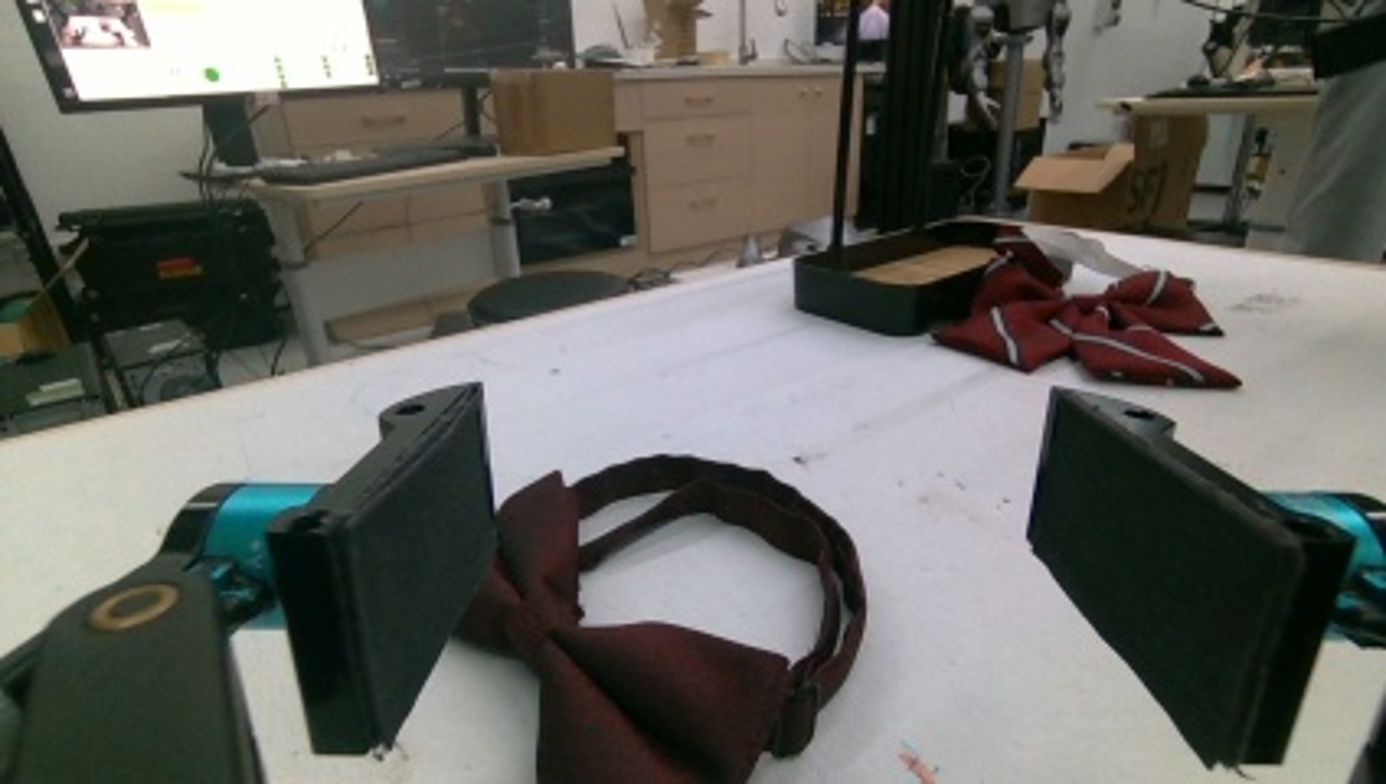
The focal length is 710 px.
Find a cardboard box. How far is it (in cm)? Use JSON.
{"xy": [557, 106], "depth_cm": 159.4}
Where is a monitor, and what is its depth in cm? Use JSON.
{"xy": [132, 53], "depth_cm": 126.9}
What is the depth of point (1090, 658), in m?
0.177
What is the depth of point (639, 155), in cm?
280.6
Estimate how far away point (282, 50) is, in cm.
145.2
